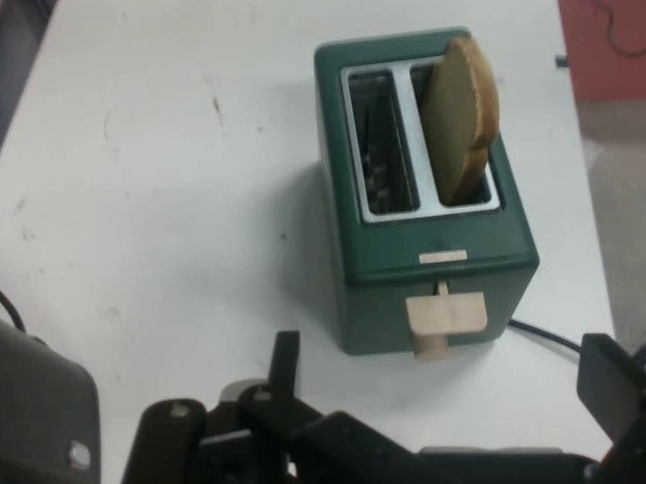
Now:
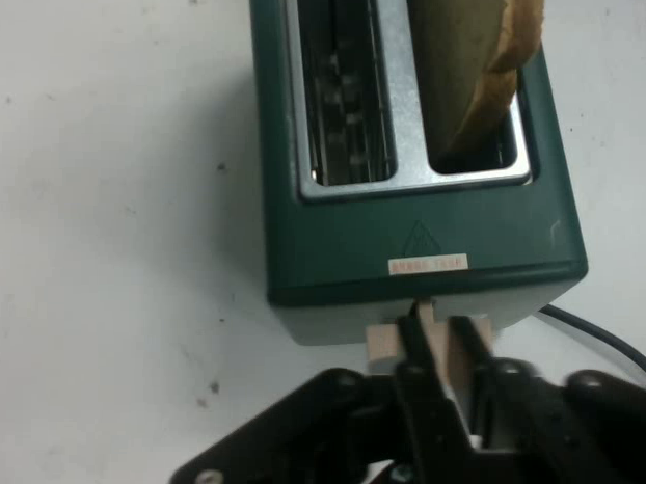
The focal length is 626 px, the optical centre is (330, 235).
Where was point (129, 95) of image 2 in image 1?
[215, 190]
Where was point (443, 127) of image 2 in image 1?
[445, 189]
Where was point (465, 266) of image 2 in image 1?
[465, 257]
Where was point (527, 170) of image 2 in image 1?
[498, 205]
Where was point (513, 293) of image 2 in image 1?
[495, 279]
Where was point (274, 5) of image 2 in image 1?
[339, 118]
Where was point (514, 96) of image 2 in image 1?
[487, 164]
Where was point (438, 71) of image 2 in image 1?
[439, 156]
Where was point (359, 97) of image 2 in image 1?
[386, 179]
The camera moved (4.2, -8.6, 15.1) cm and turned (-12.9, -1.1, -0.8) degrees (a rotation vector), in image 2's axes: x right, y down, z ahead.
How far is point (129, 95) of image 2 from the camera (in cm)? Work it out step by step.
In image 1: (215, 190)
Lens distortion: small
With the camera's turn undone = (215, 190) rotated by (12.9, 1.1, 0.8) degrees = (224, 42)
Shift in x = 224 - 129 = 95 px
Pixels from centre = 224 - 330 = -106 px
Depth = (focal length * move right - pixels from centre * move ahead) / shift = (626 * 4.2 - (-106) * 15.1) / 95 = (2629.2 - (-1600.6)) / 95 = 4229.8 / 95 = 44.5 cm
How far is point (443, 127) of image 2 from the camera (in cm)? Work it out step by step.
In image 1: (445, 189)
Lens distortion: small
With the camera's turn undone = (445, 189) rotated by (12.9, 1.1, 0.8) degrees = (464, 44)
Shift in y = 44 - 127 = -83 px
Pixels from centre = 44 - 235 = -191 px
Depth = (focal length * move down - pixels from centre * move ahead) / shift = (626 * (-8.6) - (-191) * 15.1) / (-83) = (-5383.6 - (-2884.1)) / (-83) = -2499.5 / (-83) = 30.1 cm
